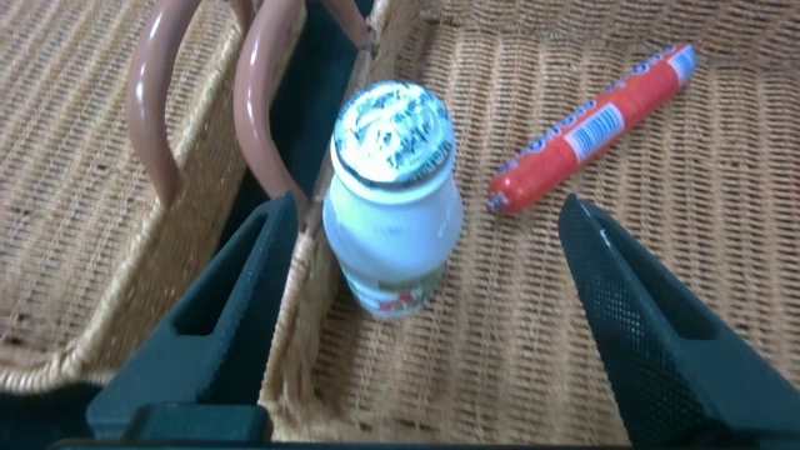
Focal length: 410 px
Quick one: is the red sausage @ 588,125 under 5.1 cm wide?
Yes.
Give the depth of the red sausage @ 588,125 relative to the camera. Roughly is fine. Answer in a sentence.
It's about 24 cm away.
